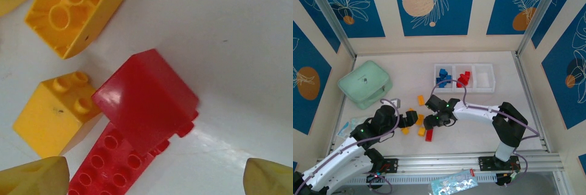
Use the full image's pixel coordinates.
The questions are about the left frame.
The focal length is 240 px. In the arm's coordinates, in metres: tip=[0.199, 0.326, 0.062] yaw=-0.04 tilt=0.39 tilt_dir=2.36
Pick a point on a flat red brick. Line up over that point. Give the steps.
Flat red brick: pixel (106, 178)
Where the gripper would land: (168, 146)
Gap right in the image ≈ -0.039 m
Gap up in the image ≈ -0.030 m
Image right, in the arm's axes = (cos(yaw), sin(yaw)) = (cos(-0.04), sin(-0.04)) = (0.999, -0.040)
Image up, in the arm's axes = (-sin(yaw), cos(yaw)) = (0.040, 0.999)
Move = gap right × image right + gap up × image up = -0.039 × (0.999, -0.040) + (-0.030) × (0.040, 0.999) = (-0.040, -0.028) m
New position = tip + move = (0.199, 0.326) + (-0.040, -0.028) = (0.159, 0.298) m
Length of the move = √((-0.040)² + (-0.028)²) = 0.049 m
Lined up to begin with (within 0.02 m)? 0.049 ≥ 0.02, so no
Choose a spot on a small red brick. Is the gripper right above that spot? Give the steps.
Small red brick: pixel (145, 98)
Where the gripper would land: (168, 146)
Gap right in the image ≈ -0.010 m
Gap up in the image ≈ 0.024 m
Image right, in the arm's axes = (cos(yaw), sin(yaw)) = (cos(-0.04), sin(-0.04)) = (0.999, -0.040)
Image up, in the arm's axes = (-sin(yaw), cos(yaw)) = (0.040, 0.999)
Move = gap right × image right + gap up × image up = -0.010 × (0.999, -0.040) + 0.024 × (0.040, 0.999) = (-0.009, 0.024) m
New position = tip + move = (0.199, 0.326) + (-0.009, 0.024) = (0.190, 0.350) m
Length of the move = √((-0.009)² + 0.024²) = 0.026 m
Lined up (within 0.02 m)? 0.026 ≥ 0.02, so no
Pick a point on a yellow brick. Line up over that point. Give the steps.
Yellow brick: pixel (54, 114)
Where the gripper would land: (168, 146)
Gap right in the image ≈ -0.060 m
Gap up in the image ≈ 0.011 m
Image right, in the arm's axes = (cos(yaw), sin(yaw)) = (cos(-0.04), sin(-0.04)) = (0.999, -0.040)
Image up, in the arm's axes = (-sin(yaw), cos(yaw)) = (0.040, 0.999)
Move = gap right × image right + gap up × image up = -0.060 × (0.999, -0.040) + 0.011 × (0.040, 0.999) = (-0.059, 0.013) m
New position = tip + move = (0.199, 0.326) + (-0.059, 0.013) = (0.140, 0.339) m
Length of the move = √((-0.059)² + 0.013²) = 0.060 m
Lined up to begin with (within 0.02 m)? 0.060 ≥ 0.02, so no
